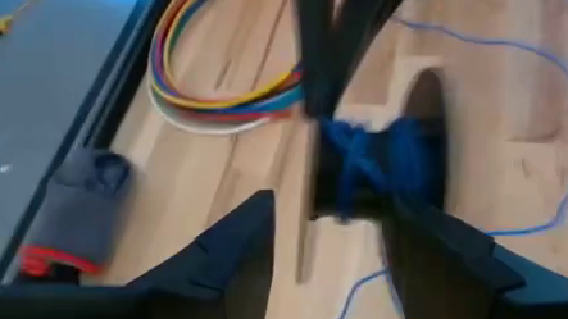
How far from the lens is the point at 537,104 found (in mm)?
315

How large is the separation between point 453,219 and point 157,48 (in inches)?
17.63

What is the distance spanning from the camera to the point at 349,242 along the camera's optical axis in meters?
0.32

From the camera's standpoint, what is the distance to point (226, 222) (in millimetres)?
86

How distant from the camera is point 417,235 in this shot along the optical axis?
3.22 inches

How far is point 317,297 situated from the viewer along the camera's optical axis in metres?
0.30

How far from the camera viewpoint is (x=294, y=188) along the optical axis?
1.149ft

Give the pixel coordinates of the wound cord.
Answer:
[409,156]

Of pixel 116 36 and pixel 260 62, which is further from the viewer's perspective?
pixel 116 36

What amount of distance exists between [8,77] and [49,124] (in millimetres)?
592

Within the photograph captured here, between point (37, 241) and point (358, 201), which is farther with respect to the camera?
point (37, 241)

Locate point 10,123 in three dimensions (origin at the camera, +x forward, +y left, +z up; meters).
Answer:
(2.019, 1.346, 0.178)

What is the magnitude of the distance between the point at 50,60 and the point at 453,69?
2336 mm

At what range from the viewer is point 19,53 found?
2.31m

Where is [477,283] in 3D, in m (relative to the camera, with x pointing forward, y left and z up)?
(0.061, -0.028, -0.018)

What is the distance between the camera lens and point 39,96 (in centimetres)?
205.1

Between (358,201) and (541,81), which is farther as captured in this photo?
(541,81)

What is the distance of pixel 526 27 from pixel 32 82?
2.36 meters
